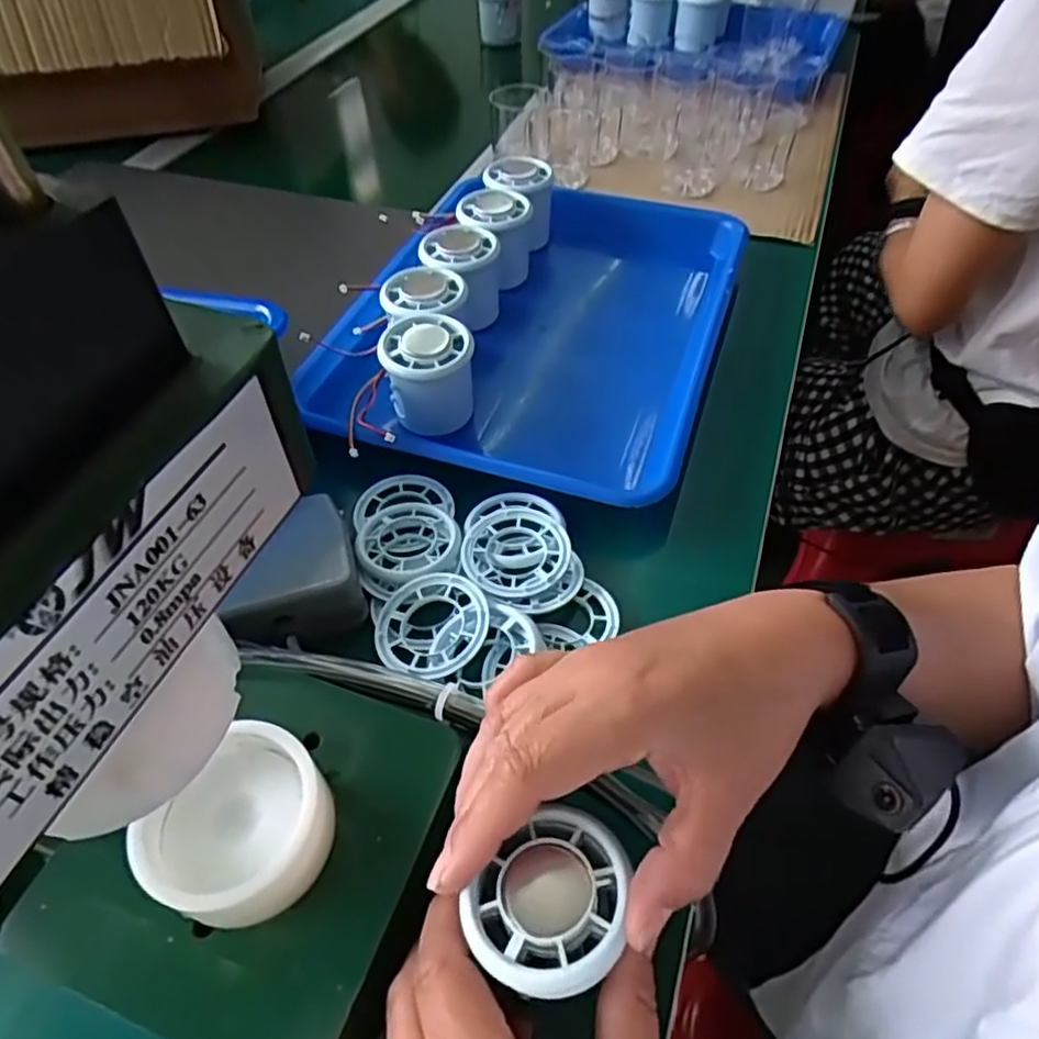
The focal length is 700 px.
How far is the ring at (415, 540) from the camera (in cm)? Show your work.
Edge pixels: (354, 545), (460, 545)
True span ≈ 5.8 cm
Span in pixels = 460 − 354 = 106 px
Depth = focal length × true span / span in pixels = 700 × 5.8 / 106 = 38.3 cm
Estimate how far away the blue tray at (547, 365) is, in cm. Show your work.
Edge pixels: (300, 365), (683, 460)
True span ≈ 28.4 cm
Span in pixels = √((683 − 300)² + (460 − 365)²) = 395 px
Depth = focal length × true span / span in pixels = 700 × 28.4 / 395 = 50.3 cm
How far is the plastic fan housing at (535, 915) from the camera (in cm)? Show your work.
Edge pixels: (547, 804), (547, 1000)
True span ≈ 6.4 cm
Span in pixels = 1000 − 804 = 196 px
Depth = focal length × true span / span in pixels = 700 × 6.4 / 196 = 22.9 cm
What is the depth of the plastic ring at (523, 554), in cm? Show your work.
Edge pixels: (460, 554), (571, 554)
True span ≈ 5.9 cm
Span in pixels = 571 − 460 = 111 px
Depth = focal length × true span / span in pixels = 700 × 5.9 / 111 = 37.2 cm
